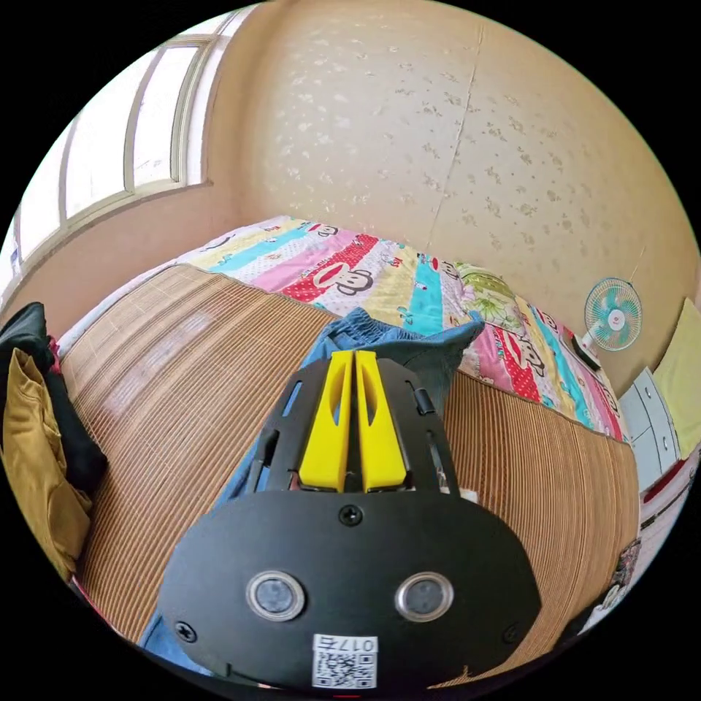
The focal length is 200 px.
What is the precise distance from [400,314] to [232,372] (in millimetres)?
452

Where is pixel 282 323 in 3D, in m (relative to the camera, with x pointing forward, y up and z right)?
(0.457, 0.080, -0.161)

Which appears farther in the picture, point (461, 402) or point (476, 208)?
point (476, 208)

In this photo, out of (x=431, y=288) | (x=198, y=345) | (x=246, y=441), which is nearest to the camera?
(x=246, y=441)

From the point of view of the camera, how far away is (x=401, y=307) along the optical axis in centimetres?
59.4

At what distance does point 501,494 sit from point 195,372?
24.64 inches

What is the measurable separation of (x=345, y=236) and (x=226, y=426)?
1.01 m

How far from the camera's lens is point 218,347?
1.243ft

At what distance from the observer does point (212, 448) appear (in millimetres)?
253

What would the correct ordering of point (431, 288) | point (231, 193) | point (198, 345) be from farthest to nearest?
point (231, 193), point (431, 288), point (198, 345)

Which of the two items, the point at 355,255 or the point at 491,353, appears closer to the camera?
the point at 491,353

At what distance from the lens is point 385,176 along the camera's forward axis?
2.643 ft

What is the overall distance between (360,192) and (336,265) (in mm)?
598

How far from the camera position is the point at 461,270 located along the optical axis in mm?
884

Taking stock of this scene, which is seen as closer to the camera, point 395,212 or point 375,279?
point 375,279

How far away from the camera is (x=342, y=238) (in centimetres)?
94.1

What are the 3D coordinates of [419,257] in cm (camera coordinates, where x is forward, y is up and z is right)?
(94.0, 51.1, 34.9)

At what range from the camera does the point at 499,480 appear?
0.935ft

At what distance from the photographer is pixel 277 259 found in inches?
26.80

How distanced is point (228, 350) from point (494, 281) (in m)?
1.04

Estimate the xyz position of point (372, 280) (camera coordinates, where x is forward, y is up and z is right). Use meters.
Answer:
(0.677, 0.268, 0.075)

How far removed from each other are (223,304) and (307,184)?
1.00 m

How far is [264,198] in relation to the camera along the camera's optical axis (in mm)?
1056
